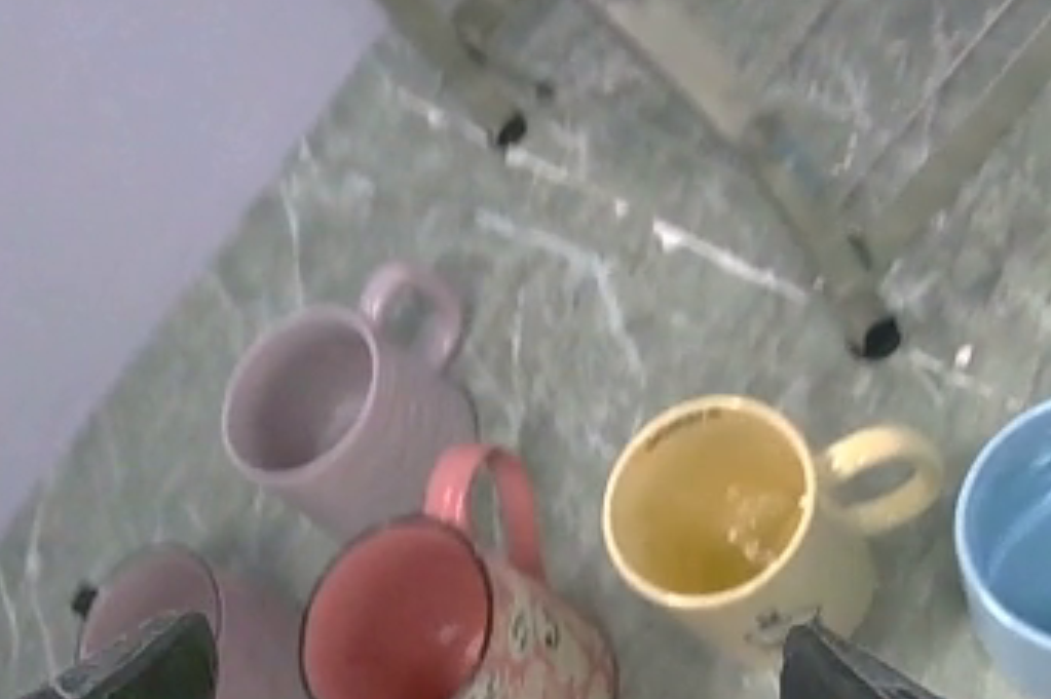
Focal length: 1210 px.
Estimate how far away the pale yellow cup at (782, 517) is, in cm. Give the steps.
True size ≈ 11.0 cm
Opposite edges: (641, 431), (875, 575)
Apparent size = √((875 - 641)² + (575 - 431)²) = 275 px
Depth = focal length · true size / apparent size = 1210 · 11.0 / 275 = 48.4 cm
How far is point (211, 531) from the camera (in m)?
0.68
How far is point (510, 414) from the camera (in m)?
0.61
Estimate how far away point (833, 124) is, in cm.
58.0
